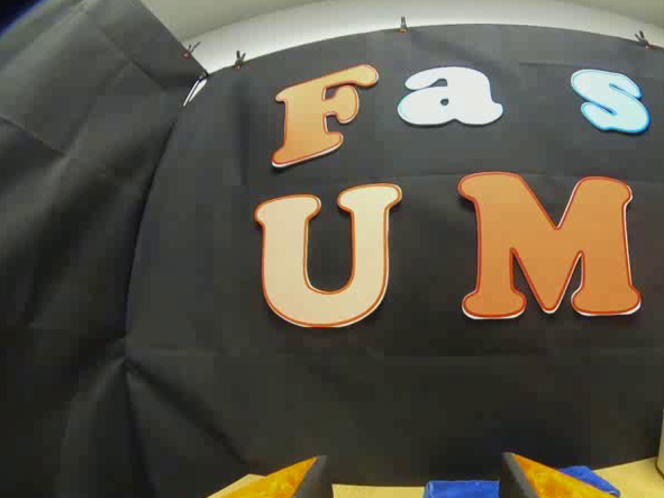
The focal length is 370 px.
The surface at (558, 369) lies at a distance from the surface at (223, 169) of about 89.9 centimetres.
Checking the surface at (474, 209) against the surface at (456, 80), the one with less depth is the surface at (474, 209).
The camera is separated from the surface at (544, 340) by 55.4 centimetres.
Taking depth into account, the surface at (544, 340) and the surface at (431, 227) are 32.4 centimetres apart.
